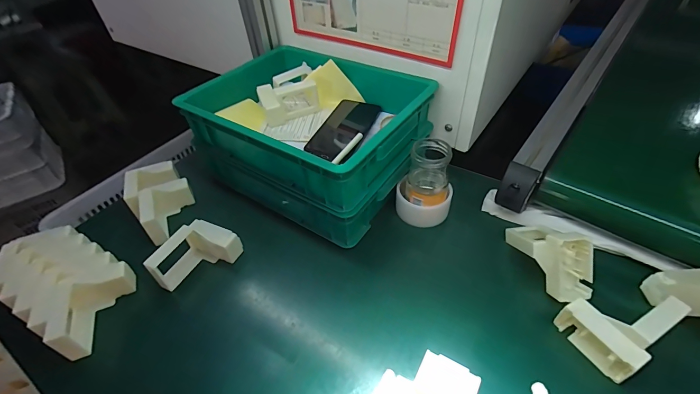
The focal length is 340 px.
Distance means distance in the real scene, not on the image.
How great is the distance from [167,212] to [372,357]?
15.78 inches

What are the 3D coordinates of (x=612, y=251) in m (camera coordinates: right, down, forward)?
(0.356, 0.073, 0.456)

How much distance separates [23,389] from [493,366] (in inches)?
33.21

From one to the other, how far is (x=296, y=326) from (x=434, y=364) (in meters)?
0.21

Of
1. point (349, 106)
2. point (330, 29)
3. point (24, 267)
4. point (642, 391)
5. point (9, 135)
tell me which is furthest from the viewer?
point (9, 135)

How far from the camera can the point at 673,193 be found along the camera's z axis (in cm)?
44.4

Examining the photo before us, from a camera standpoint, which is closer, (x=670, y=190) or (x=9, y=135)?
(x=670, y=190)

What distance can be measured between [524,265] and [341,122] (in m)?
0.41

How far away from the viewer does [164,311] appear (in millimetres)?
442

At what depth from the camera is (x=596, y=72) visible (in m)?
0.58

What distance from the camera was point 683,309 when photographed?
0.35 metres

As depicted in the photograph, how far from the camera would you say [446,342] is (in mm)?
407

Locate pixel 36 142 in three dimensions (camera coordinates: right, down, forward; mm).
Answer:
(-1215, -210, 1307)

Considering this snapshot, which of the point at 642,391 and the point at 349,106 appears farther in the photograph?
the point at 349,106

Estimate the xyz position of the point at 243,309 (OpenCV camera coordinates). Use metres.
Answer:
(-0.136, 0.144, 0.433)

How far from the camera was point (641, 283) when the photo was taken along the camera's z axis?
1.375ft

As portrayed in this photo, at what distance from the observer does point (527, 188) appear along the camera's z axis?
460 mm

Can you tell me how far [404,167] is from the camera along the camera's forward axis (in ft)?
1.70

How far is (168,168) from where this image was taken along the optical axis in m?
0.59

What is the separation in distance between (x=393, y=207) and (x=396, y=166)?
0.07 m

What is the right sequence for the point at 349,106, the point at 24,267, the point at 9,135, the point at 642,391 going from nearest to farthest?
the point at 642,391, the point at 24,267, the point at 349,106, the point at 9,135

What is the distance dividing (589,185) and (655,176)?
73mm

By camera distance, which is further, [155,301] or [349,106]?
[349,106]
